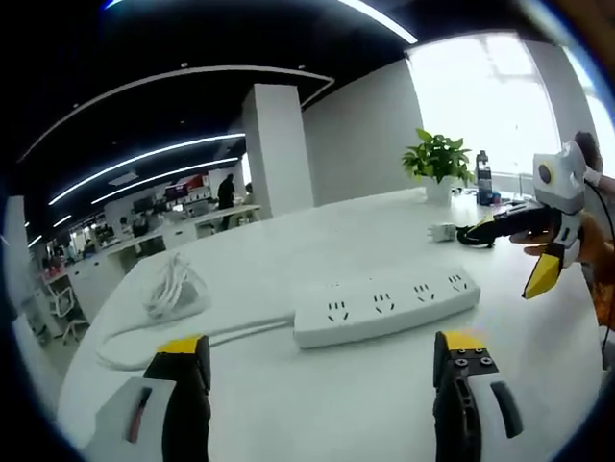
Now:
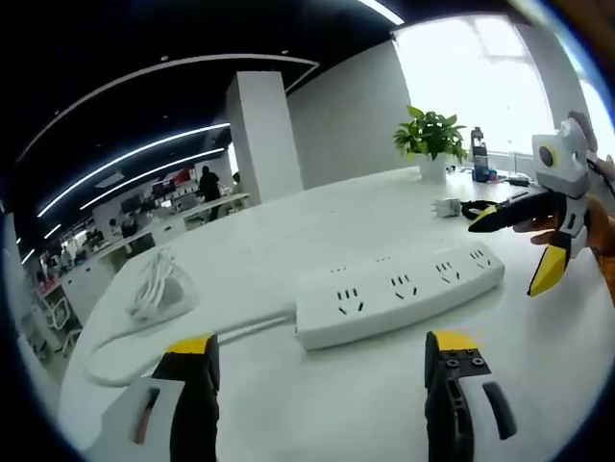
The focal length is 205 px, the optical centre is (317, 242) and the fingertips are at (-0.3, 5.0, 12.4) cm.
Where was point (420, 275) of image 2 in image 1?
[398, 294]
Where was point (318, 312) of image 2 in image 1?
[312, 318]
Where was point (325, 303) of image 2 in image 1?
[318, 311]
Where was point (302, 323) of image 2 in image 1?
[298, 327]
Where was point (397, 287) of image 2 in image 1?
[378, 303]
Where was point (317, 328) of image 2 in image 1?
[310, 330]
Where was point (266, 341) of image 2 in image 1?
[267, 341]
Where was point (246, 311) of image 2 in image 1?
[252, 315]
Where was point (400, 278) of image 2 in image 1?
[381, 296]
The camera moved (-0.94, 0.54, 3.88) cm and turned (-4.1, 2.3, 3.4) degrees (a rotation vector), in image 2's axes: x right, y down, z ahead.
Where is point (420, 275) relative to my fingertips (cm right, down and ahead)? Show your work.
Same point in image 1: (398, 294)
Lens distortion: too large to triangulate
Estimated depth ≈ 15.3 cm
Right of the camera ≈ 8.6 cm
Down from the camera ≈ 2.8 cm
From the fingertips = (right, down, depth) - fingertips = (8.6, 2.8, 15.3) - (-0.3, 5.0, 12.4) = (8.9, -2.2, 2.9) cm
Would closing now pinch that exact spot? no
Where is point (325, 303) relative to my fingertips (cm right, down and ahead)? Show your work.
Same point in image 1: (318, 311)
Lens distortion: small
With the camera's turn undone = (318, 311) rotated by (4.1, -2.3, -3.4) degrees = (313, 295)
Disparity in x = 313 - 325 = -12 px
Pixels from centre = 313 - 317 = -4 px
Depth = (focal length · move right - pixels from centre · move ahead) / disparity = (205 · (-0.94) - (-4) · 3.88) / (-12) = (-192.7 - (-15.52)) / (-12) = -177.18 / (-12) = 14.8 cm
Right of the camera ≈ 0.6 cm
Down from the camera ≈ 4.6 cm
From the fingertips = (right, down, depth) - fingertips = (0.6, 4.6, 14.8) - (-0.3, 5.0, 12.4) = (0.9, -0.4, 2.4) cm
Would closing now pinch that exact spot? no
